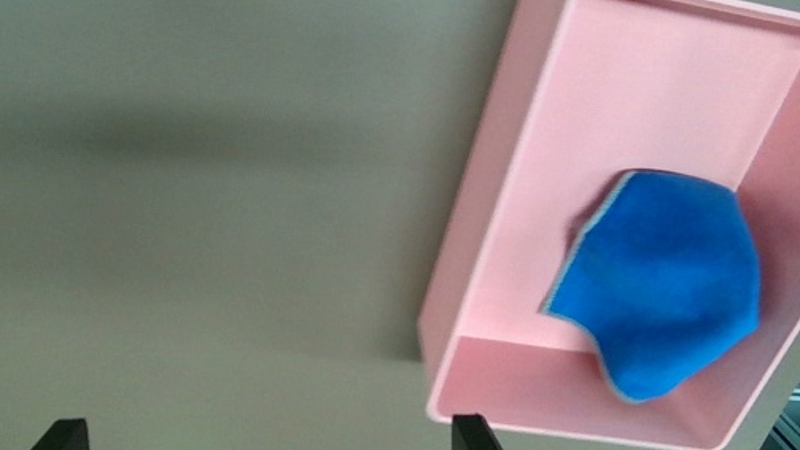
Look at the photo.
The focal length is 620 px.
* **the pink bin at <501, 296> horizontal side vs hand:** right
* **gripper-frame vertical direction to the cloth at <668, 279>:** down
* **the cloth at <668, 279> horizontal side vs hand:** right
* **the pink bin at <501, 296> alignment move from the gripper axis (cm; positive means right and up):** 17.6, -6.5
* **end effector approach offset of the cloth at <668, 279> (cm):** 29.1
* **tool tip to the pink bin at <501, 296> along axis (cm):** 36.1
